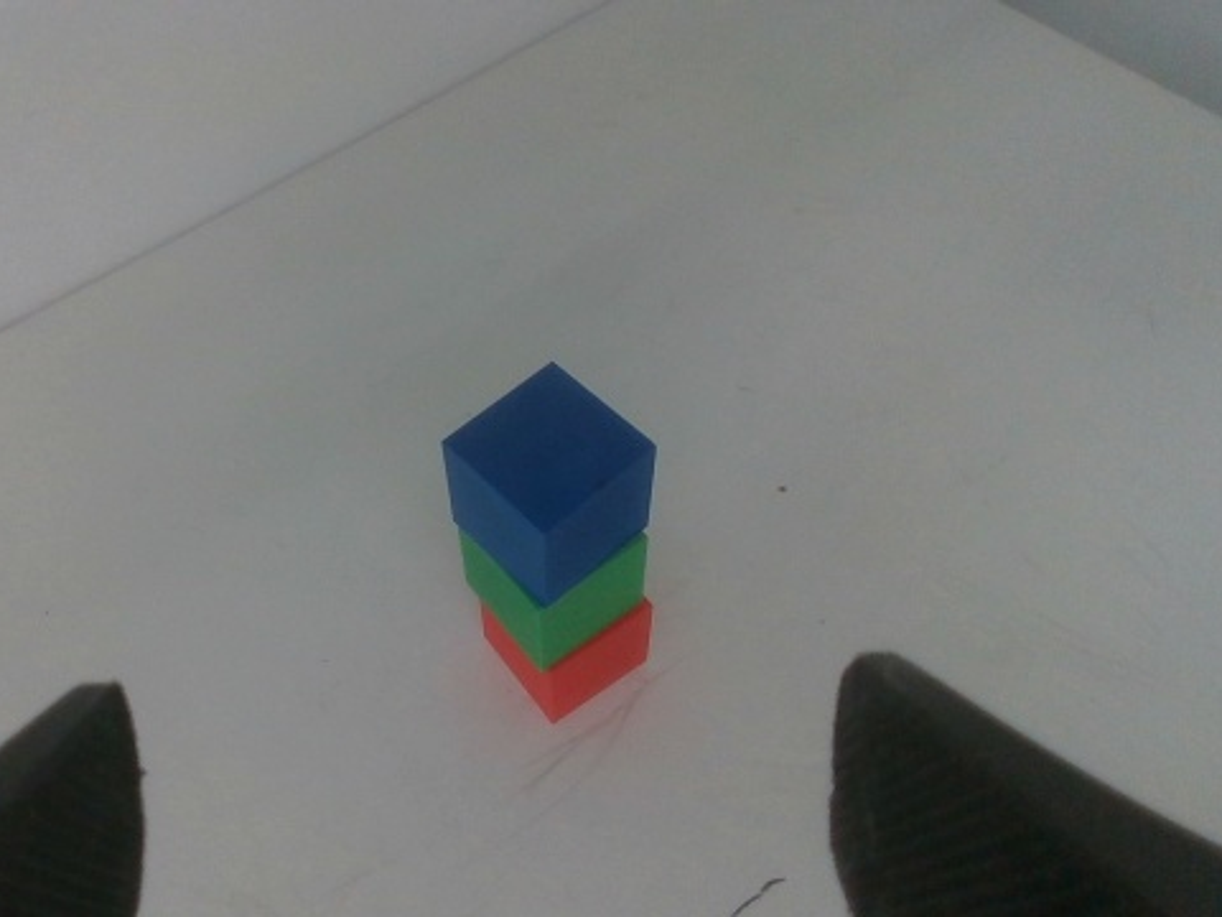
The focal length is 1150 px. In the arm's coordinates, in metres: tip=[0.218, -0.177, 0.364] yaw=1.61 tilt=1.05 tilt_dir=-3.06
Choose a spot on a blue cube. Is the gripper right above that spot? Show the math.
Blue cube: at (548, 472)
Spot straight below the gripper: below the picture
Offset right in the picture: about 0.008 m
Offset up in the picture: about 0.173 m
Picture right, in the arm's axes = (cos(yaw), sin(yaw)) = (cos(1.61), sin(1.61)) = (-0.039, 0.999)
Picture up, in the arm's axes = (-sin(yaw), cos(yaw)) = (-0.999, -0.039)
Move = offset right * picture right + offset up * picture up = 0.008 * (-0.039, 0.999) + 0.173 * (-0.999, -0.039) = (-0.173, 0.001) m
Target = tip + move = (0.218, -0.177) + (-0.173, 0.001) = (0.045, -0.176) m
Distance to move = sqrt((-0.173)^2 + 0.001^2) = 0.173 m
Lined up (within 0.02 m)? 0.173 >= 0.02, so no
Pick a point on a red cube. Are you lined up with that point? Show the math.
Red cube: at (574, 661)
Spot straight below the gripper: below the picture
Offset right in the picture: about 0.011 m
Offset up in the picture: about 0.160 m
Picture right, in the arm's axes = (cos(yaw), sin(yaw)) = (cos(1.61), sin(1.61)) = (-0.039, 0.999)
Picture up, in the arm's axes = (-sin(yaw), cos(yaw)) = (-0.999, -0.039)
Move = offset right * picture right + offset up * picture up = 0.011 * (-0.039, 0.999) + 0.160 * (-0.999, -0.039) = (-0.160, 0.005) m
Target = tip + move = (0.218, -0.177) + (-0.160, 0.005) = (0.058, -0.172) m
Distance to move = sqrt((-0.160)^2 + 0.005^2) = 0.160 m
Lined up (within 0.02 m)? 0.160 >= 0.02, so no
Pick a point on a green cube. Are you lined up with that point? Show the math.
Green cube: at (591, 607)
Spot straight below the gripper: below the picture
Offset right in the picture: about 0.019 m
Offset up in the picture: about 0.164 m
Picture right, in the arm's axes = (cos(yaw), sin(yaw)) = (cos(1.61), sin(1.61)) = (-0.039, 0.999)
Picture up, in the arm's axes = (-sin(yaw), cos(yaw)) = (-0.999, -0.039)
Move = offset right * picture right + offset up * picture up = 0.019 * (-0.039, 0.999) + 0.164 * (-0.999, -0.039) = (-0.165, 0.013) m
Target = tip + move = (0.218, -0.177) + (-0.165, 0.013) = (0.053, -0.164) m
Distance to move = sqrt((-0.165)^2 + 0.013^2) = 0.166 m
Lined up (within 0.02 m)? 0.166 >= 0.02, so no
